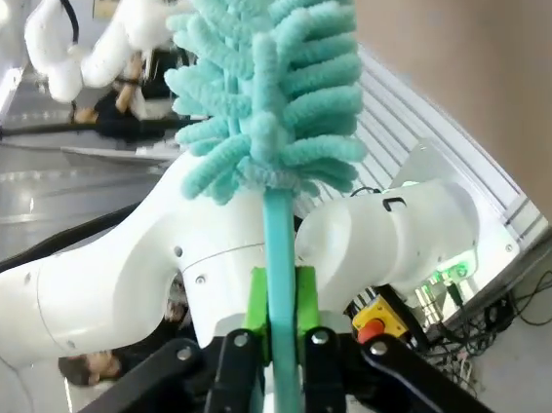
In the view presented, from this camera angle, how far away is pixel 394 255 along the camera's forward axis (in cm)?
37.7

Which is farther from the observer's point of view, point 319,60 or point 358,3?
point 358,3

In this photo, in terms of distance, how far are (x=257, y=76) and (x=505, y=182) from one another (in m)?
0.44

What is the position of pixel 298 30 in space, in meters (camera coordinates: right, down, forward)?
(0.007, -0.054, 0.098)

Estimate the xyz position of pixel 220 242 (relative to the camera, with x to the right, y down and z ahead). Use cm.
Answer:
(-4.6, 3.0, 29.2)

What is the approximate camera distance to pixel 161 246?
11.56 inches

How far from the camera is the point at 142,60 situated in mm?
2349

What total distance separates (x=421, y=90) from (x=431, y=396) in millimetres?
367

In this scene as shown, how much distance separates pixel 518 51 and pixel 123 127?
9.201 ft

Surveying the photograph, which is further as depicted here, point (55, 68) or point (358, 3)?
point (55, 68)

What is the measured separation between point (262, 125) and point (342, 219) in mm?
265

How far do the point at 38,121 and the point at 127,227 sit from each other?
4.54 m

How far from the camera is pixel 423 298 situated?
475 millimetres

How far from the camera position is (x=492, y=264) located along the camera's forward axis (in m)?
0.42

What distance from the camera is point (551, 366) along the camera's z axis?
819mm

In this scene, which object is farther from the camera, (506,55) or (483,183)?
(483,183)

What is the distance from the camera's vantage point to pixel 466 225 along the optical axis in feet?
1.42

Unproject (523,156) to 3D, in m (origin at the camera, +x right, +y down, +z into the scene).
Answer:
(0.230, -0.046, 0.268)

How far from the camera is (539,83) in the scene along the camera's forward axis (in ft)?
0.79

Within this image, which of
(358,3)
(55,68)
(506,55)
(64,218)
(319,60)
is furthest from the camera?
(64,218)

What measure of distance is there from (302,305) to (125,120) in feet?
9.17

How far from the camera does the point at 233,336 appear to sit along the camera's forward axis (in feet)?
0.33

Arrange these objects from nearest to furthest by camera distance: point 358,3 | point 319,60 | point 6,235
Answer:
point 319,60 → point 358,3 → point 6,235
